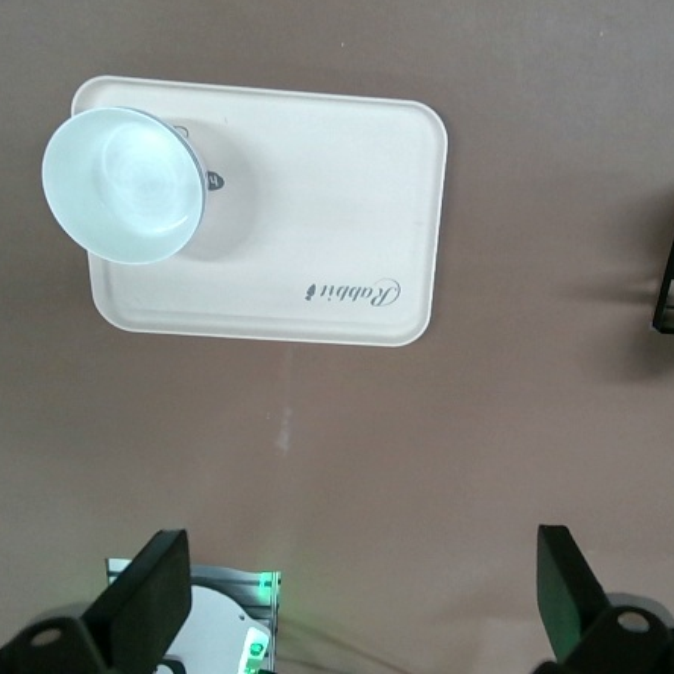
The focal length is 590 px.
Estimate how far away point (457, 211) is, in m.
0.525
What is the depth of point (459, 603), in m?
0.698
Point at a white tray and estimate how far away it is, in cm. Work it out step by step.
Location: (313, 248)
Opposite edges: (242, 338), (262, 90)
Apparent size = sqrt((262 - 242)^2 + (338 - 90)^2) = 249 px
Actual size: about 22.3 cm
Distance = focal length * actual size / apparent size = 590 * 22.3 / 249 = 52.8 cm
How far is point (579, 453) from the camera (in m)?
0.625
